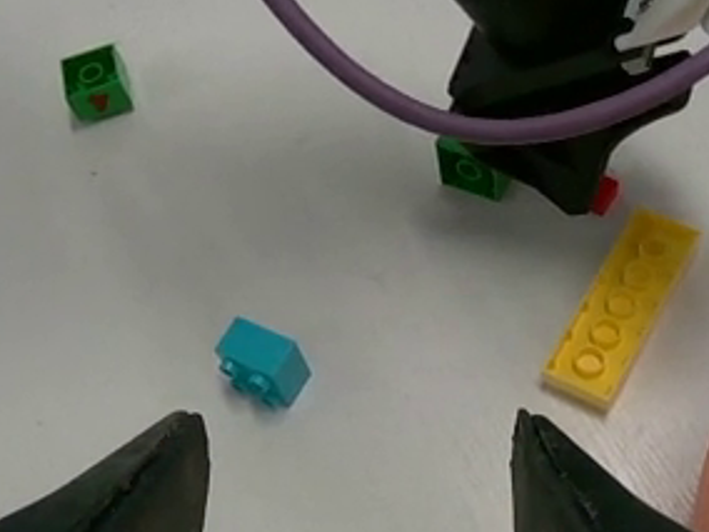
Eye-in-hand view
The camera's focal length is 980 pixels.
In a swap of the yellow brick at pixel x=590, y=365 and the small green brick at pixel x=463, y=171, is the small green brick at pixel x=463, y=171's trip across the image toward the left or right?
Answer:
Right
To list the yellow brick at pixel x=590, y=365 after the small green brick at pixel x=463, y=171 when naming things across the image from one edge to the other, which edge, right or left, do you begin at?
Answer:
Left
